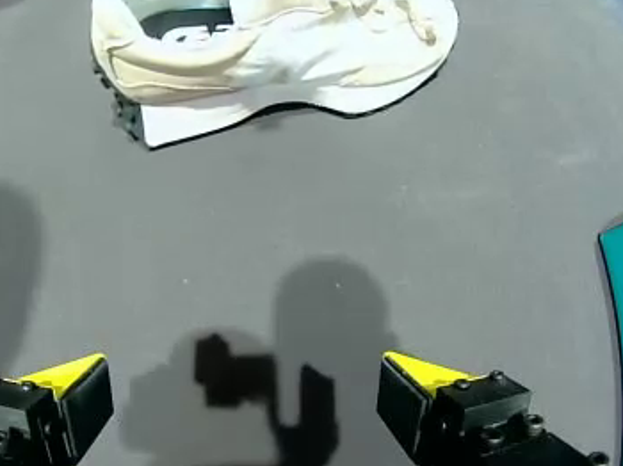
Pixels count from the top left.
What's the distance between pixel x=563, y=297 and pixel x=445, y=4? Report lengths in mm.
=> 260
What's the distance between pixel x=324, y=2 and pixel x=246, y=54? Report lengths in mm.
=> 60
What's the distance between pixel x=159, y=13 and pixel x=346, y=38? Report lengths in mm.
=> 186
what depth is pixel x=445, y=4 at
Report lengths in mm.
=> 264
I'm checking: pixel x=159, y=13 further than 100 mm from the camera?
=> yes
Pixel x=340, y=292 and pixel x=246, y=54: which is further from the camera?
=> pixel x=340, y=292
